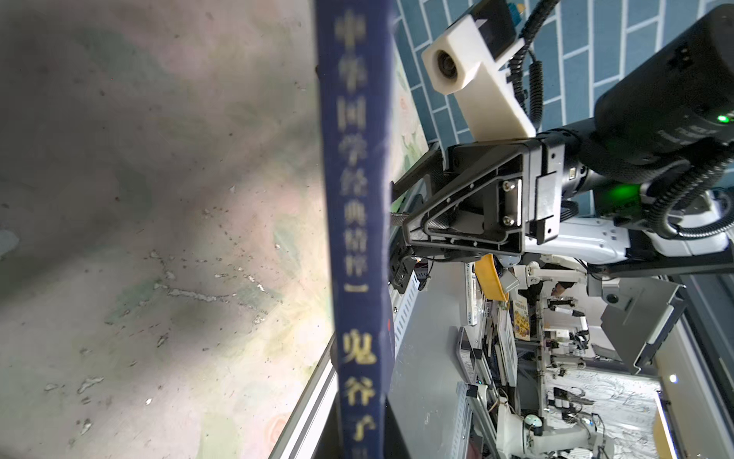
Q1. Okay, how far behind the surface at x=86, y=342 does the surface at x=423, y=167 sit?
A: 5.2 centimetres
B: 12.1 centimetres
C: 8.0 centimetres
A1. C: 8.0 centimetres

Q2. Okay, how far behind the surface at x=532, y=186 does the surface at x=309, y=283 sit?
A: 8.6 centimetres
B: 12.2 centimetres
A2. B: 12.2 centimetres

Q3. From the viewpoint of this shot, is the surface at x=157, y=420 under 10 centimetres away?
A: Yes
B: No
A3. B: No

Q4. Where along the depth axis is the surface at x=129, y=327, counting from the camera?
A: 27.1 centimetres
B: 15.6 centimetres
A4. B: 15.6 centimetres

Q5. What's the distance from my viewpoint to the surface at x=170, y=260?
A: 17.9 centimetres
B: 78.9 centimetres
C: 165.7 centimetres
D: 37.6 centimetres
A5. A: 17.9 centimetres

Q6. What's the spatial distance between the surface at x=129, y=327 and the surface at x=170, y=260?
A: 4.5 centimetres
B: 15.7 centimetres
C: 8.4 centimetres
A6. A: 4.5 centimetres

